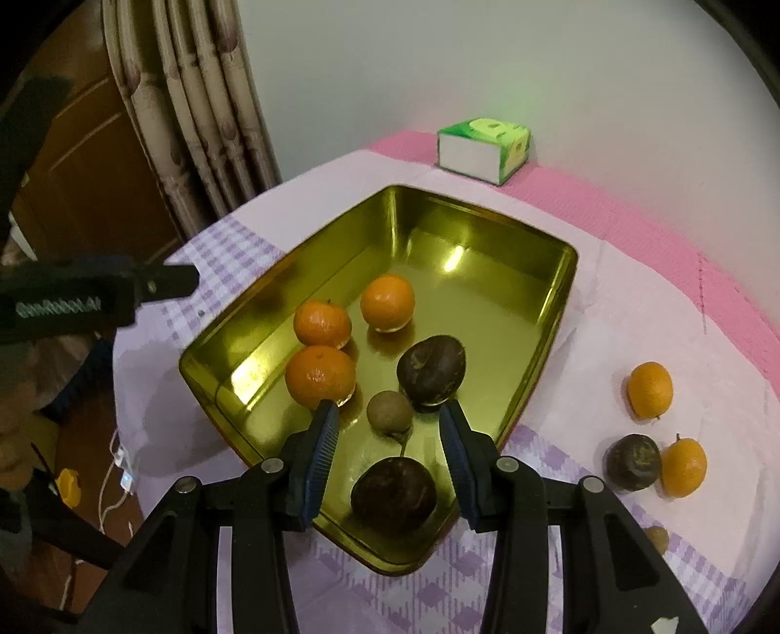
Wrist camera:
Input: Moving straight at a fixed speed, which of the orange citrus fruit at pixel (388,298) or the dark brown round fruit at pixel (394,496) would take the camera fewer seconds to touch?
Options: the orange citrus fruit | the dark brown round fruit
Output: the dark brown round fruit
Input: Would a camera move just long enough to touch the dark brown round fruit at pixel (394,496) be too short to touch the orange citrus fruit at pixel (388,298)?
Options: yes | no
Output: yes
